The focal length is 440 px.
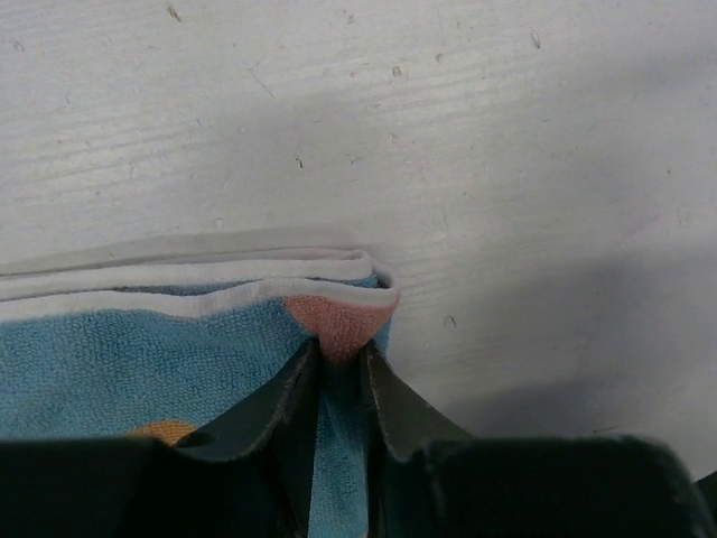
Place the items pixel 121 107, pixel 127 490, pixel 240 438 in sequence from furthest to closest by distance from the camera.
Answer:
pixel 121 107
pixel 240 438
pixel 127 490

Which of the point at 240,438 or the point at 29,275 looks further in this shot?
the point at 29,275

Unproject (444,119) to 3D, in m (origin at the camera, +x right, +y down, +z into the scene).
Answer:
(0.025, -0.048, 0.137)

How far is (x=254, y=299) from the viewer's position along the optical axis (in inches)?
5.39

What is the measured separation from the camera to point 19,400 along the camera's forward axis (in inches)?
5.61

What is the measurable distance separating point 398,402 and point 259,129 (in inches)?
3.60

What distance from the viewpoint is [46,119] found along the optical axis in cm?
12.7

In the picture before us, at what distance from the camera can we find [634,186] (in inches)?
5.83

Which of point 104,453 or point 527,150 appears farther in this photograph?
point 527,150

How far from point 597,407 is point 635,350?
0.088 feet

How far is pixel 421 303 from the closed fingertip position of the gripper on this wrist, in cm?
3.1

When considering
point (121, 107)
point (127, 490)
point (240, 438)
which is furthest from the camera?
point (121, 107)

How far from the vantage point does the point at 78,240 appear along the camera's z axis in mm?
137

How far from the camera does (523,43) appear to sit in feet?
0.435

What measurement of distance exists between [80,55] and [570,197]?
0.158 meters

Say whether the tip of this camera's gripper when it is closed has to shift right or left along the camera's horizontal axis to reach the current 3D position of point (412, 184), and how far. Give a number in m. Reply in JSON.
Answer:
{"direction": "right", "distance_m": 0.023}

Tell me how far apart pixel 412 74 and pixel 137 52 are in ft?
0.265

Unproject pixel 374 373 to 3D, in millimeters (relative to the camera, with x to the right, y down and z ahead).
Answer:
(2, 25, 109)

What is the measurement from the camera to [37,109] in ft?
0.415

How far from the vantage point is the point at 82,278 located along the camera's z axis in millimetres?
138

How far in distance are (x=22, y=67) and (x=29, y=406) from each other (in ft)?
0.347

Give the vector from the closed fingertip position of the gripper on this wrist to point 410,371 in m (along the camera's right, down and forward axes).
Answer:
(0.025, 0.012, 0.012)

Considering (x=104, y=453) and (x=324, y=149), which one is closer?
(x=104, y=453)

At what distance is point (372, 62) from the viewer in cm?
13.1

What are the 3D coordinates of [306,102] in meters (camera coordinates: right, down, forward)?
(-0.018, -0.052, 0.132)

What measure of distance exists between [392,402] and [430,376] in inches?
2.90

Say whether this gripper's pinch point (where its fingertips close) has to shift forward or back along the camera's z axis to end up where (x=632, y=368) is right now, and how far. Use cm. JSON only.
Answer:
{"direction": "forward", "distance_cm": 2.0}
